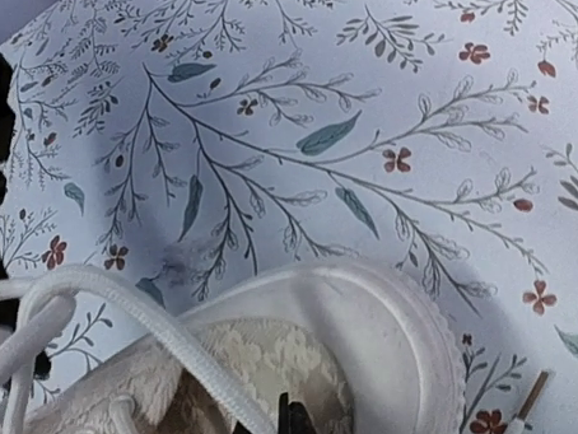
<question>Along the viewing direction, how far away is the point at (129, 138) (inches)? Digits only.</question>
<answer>9.5</answer>
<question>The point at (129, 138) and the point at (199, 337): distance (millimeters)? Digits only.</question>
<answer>163</answer>
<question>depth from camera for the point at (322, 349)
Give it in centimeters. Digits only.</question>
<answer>10.4</answer>
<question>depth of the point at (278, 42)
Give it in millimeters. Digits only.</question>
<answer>245</answer>
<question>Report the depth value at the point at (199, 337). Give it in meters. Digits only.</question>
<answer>0.118</answer>
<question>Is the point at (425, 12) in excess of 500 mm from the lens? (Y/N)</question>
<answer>N</answer>
